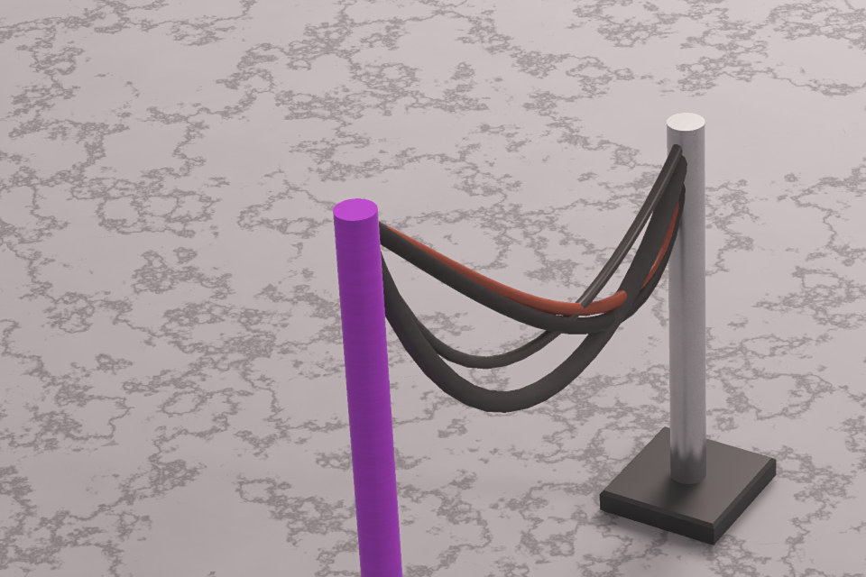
Q1. Using depth, how far is the spot at pixel (x=19, y=138) from the spot at pixel (x=384, y=251)? A rough figure will do.
A1. 1 foot.

Q2. Using depth, how far is the spot at pixel (x=398, y=324) from the spot at pixel (x=586, y=22)?
1. 6 feet 2. 3 feet
A2. 2

Q3. Using depth, how far is the spot at pixel (x=520, y=279) from the spot at pixel (x=686, y=330)?
1. 1 foot 2. 3 feet 3. 2 feet 4. 7 feet
A3. 1

Q4. How far away from the viewer does the spot at pixel (x=384, y=251) sit?
1. 7 feet 2. 4 feet
A4. 1

Q5. How far away from the viewer does the spot at pixel (x=398, y=324) sit?
1. 5 feet 2. 3 feet
A5. 1

